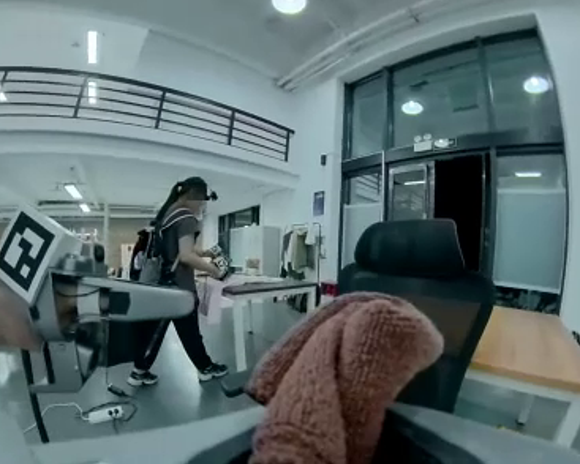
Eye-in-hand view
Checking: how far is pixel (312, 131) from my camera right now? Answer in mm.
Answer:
4665 millimeters
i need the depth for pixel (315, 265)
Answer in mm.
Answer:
4047 millimeters
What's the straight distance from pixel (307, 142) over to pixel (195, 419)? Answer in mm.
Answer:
4658 millimeters
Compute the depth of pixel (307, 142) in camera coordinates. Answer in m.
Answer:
4.741 meters
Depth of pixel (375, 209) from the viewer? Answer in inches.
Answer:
148.3 inches
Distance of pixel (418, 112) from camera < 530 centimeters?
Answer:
yes
